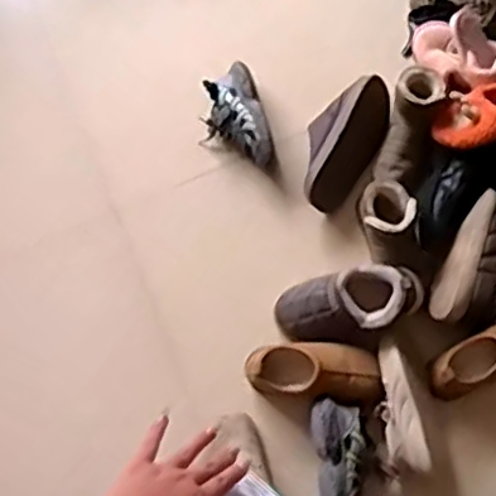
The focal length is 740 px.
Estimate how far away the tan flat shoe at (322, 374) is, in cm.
134.4
